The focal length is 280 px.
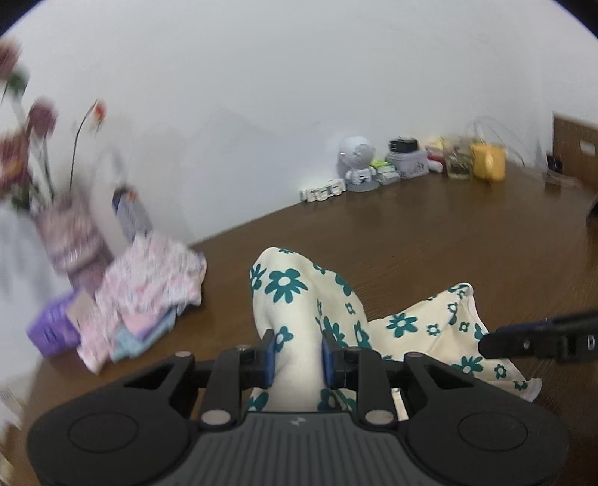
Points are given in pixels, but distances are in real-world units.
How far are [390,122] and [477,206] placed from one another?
0.35 metres

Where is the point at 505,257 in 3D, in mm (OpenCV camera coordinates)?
(301, -18, 323)

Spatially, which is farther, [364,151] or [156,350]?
[364,151]

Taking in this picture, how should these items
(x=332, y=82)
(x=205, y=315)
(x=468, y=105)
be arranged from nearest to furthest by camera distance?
(x=205, y=315), (x=332, y=82), (x=468, y=105)

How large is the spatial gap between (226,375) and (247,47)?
2.159 ft

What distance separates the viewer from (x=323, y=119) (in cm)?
60.4

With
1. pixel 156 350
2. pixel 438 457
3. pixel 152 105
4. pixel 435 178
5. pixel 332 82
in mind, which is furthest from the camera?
pixel 435 178

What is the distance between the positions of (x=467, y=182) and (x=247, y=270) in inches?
22.01

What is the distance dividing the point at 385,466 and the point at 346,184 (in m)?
0.68

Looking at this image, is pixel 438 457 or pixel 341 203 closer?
pixel 438 457

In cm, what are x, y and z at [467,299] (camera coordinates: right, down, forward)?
(18.1, 3.2, 25.9)

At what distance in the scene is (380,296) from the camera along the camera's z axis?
0.33 meters

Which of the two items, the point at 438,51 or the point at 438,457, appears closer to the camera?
the point at 438,457

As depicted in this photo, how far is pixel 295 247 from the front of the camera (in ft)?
1.58

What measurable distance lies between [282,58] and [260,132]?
0.19 m

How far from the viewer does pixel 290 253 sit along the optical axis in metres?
0.19

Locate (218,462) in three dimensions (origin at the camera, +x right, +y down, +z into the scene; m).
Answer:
(-0.016, 0.039, 0.045)

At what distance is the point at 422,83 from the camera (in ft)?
2.04

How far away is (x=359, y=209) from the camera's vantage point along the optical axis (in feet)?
1.83

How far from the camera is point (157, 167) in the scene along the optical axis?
1.726ft

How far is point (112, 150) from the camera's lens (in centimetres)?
46.6

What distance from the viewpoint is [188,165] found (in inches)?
21.66

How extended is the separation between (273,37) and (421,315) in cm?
64.0
